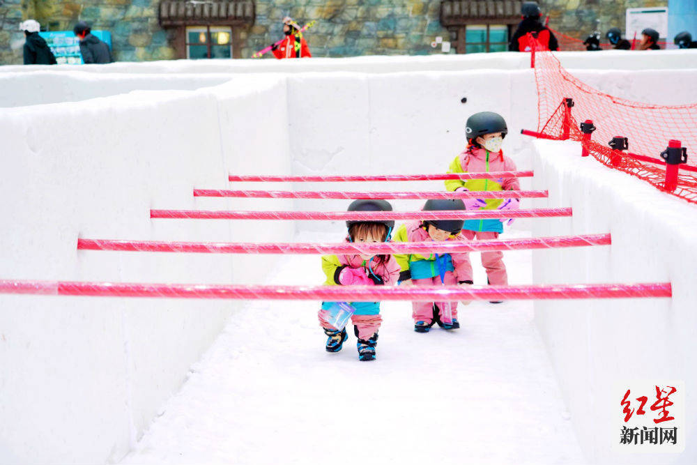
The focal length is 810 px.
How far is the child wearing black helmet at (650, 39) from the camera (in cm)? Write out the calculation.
Opposite edges: (650, 28), (650, 50)
Actual size ≈ 28.0 cm
Size in the image = 50 − 28 = 22 px
Depth = focal length × actual size / size in the image = 810 × 28.0 / 22 = 1030.9 cm
